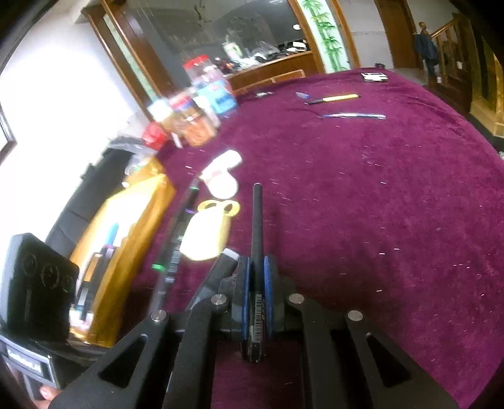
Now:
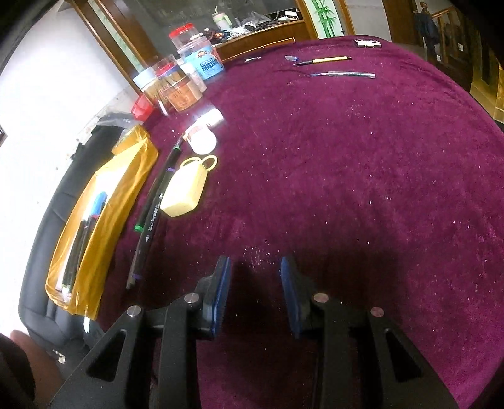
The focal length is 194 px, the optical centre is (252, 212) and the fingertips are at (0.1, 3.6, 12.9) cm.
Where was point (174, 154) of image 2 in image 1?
[192, 195]
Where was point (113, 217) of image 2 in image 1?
[130, 252]
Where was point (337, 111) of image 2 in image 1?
[350, 158]
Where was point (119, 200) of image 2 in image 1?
[136, 236]
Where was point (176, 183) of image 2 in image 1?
[195, 227]
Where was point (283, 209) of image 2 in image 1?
[303, 261]
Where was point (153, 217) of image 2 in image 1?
[173, 258]
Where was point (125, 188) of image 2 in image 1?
[142, 224]
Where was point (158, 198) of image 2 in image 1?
[177, 240]
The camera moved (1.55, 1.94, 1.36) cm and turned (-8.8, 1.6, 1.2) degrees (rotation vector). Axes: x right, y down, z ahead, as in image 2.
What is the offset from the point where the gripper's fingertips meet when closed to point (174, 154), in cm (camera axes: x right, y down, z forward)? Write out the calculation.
Same point in image 1: (192, 195)
Lens distortion: too large to triangulate
Depth by eye ≈ 27.8 cm
Right of the camera ≈ -12.3 cm
Down from the camera ≈ -9.1 cm
Offset = (right, down, depth) − fingertips = (-12.3, -9.1, 27.8) − (0.1, 3.6, 12.9) = (-12.4, -12.7, 14.9) cm
Would the fingertips close on that exact spot? no
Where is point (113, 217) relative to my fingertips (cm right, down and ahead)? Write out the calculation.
Same point in image 1: (130, 252)
Lens distortion: too large to triangulate
Depth by eye ≈ 22.0 cm
Right of the camera ≈ -19.5 cm
Down from the camera ≈ 0.7 cm
Offset = (right, down, depth) − fingertips = (-19.5, 0.7, 22.0) − (0.1, 3.6, 12.9) = (-19.6, -2.9, 9.1) cm
Would the fingertips close on that exact spot? no
